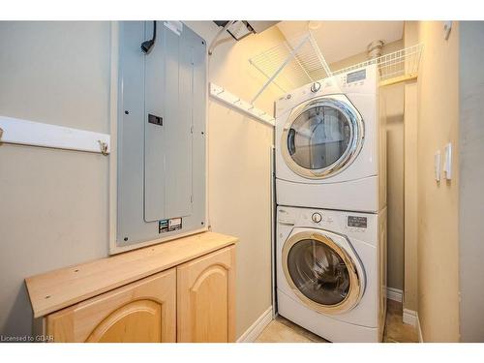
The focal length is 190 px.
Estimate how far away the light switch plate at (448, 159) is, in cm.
67.4
